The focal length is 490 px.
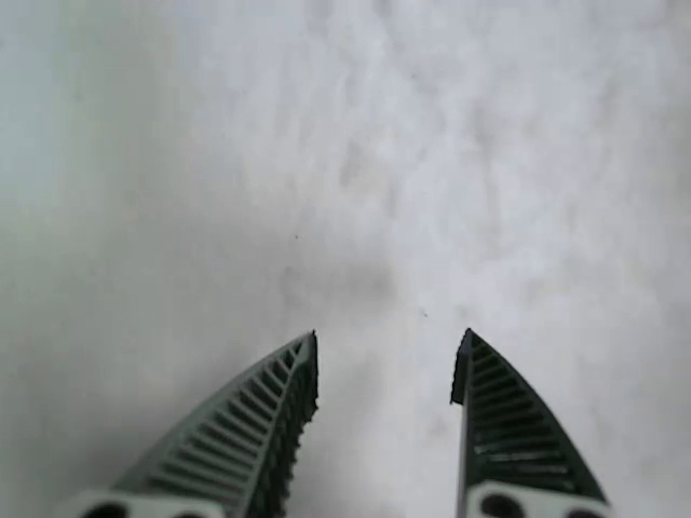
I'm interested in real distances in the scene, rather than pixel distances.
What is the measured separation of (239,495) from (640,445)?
4.58 inches

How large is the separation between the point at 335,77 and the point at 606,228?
0.084 meters

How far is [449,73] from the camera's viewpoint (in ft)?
0.435

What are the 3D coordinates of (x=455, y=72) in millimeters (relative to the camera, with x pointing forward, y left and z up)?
(132, -32, 48)

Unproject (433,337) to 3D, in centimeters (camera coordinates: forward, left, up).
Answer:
(13.9, -2.8, -2.4)

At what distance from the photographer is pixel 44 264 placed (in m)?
0.151

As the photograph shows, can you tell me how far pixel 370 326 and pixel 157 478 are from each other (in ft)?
0.240

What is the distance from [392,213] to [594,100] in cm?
6.0

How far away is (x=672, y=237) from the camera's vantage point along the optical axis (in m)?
0.130

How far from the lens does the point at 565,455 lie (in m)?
0.084

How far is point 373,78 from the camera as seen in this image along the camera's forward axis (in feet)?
0.442

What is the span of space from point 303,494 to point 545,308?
0.089 metres

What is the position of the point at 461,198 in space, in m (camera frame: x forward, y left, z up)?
(0.135, -0.035, 0.015)

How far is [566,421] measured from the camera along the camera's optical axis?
5.44 inches

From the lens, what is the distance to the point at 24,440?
0.157 metres

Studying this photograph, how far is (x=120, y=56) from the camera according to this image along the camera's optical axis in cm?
14.3

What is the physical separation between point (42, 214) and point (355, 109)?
0.326 ft

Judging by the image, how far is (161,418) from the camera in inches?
5.92
